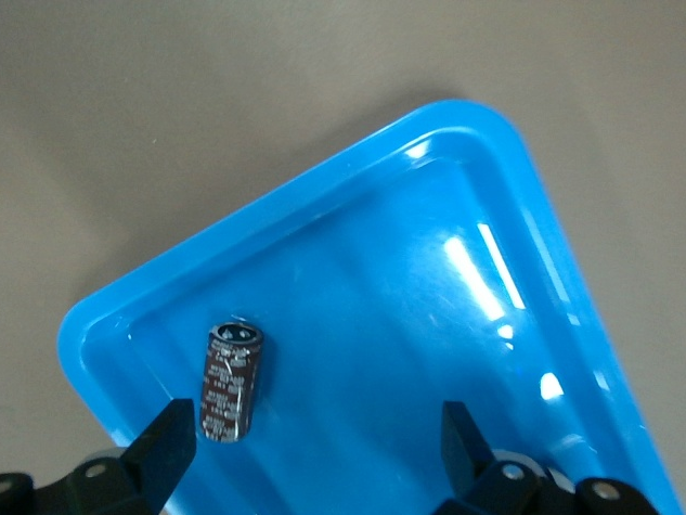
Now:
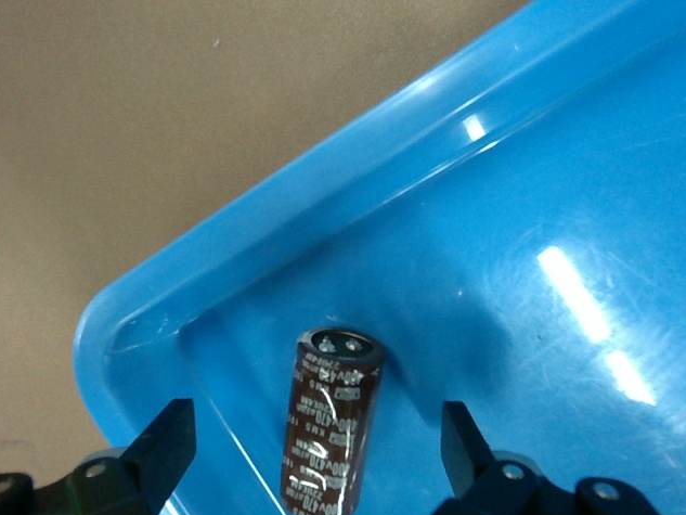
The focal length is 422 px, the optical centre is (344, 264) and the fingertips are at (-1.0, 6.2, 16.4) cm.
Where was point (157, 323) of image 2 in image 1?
[115, 320]
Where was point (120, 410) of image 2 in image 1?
[92, 378]
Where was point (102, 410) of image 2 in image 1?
[78, 378]
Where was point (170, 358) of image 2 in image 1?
[124, 342]
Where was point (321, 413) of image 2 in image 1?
[223, 374]
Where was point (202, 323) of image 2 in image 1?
[144, 319]
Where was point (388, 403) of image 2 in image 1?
[267, 367]
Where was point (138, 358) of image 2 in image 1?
[103, 344]
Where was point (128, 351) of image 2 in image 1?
[97, 340]
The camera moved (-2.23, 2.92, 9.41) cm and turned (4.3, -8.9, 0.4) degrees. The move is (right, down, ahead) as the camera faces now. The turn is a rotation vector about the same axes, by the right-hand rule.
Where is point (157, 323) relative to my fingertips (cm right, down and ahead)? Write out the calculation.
Same point in image 1: (115, 320)
Lens distortion: small
Corrected for the turn = (115, 320) rotated by (-4.3, 8.9, -0.4) degrees = (192, 349)
Parallax in x = 192 - 157 = 35 px
Pixels from centre = 192 - 344 = -152 px
Depth = (focal length × move right - pixels from centre × move ahead) / parallax = (422 × (-2.23) - (-152) × 9.41) / 35 = (-941.06 - (-1430.32)) / 35 = 489.26 / 35 = 14.0 cm
Right of the camera = (x - centre x) × depth / focal length = (157 - 344) × 14.0 / 422 = -6.2 cm
Down from the camera = (y - centre y) × depth / focal length = (323 - 264) × 14.0 / 422 = 2.0 cm
From the fingertips = (right, down, depth) - fingertips = (-6.2, 2.0, 14.0) - (-1.0, 6.2, 16.4) = (-5.2, -4.2, -2.4) cm
If I closed now, would that point be between the fingertips? no
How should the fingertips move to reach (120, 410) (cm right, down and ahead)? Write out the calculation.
Same point in image 1: (92, 378)
Lens distortion: small
Corrected for the turn = (92, 378) rotated by (-4.3, 8.9, -0.4) degrees = (170, 404)
Parallax in x = 170 - 120 = 50 px
Pixels from centre = 170 - 344 = -174 px
Depth = (focal length × move right - pixels from centre × move ahead) / parallax = (422 × (-2.23) - (-174) × 9.41) / 50 = (-941.06 - (-1637.34)) / 50 = 696.28 / 50 = 13.9 cm
Right of the camera = (x - centre x) × depth / focal length = (120 - 344) × 13.9 / 422 = -7.4 cm
Down from the camera = (y - centre y) × depth / focal length = (410 - 264) × 13.9 / 422 = 4.8 cm
From the fingertips = (right, down, depth) - fingertips = (-7.4, 4.8, 13.9) - (-1.0, 6.2, 16.4) = (-6.4, -1.4, -2.5) cm
If I closed now, would that point be between the fingertips? no
